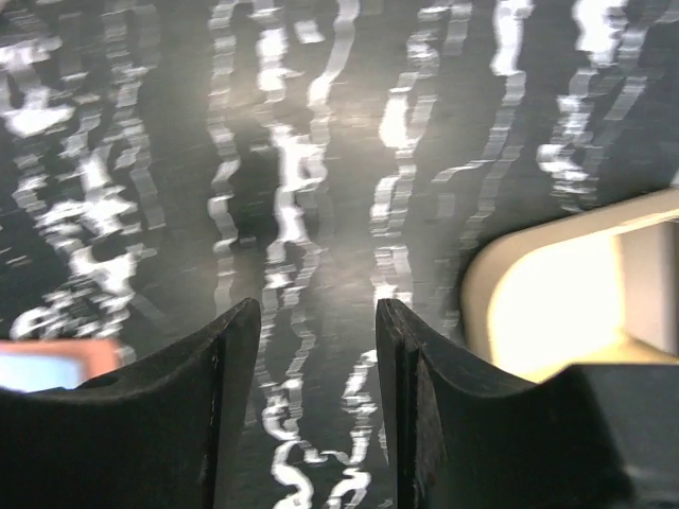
Q1. What depth does the camera see pixel column 10, row 275 at? I need it in inches. Number only.
A1. 8.5

Q2. How far is the beige-gold tin at column 552, row 302 from where the picture was taken? I need it in inches. Number only.
A2. 10.6

Q3. pixel column 51, row 186 vs pixel column 631, row 309, which is further away
A3. pixel column 631, row 309

Q4. How far from the camera would you say pixel column 490, row 188 is? I need it in inches. Number only.
A4. 9.8

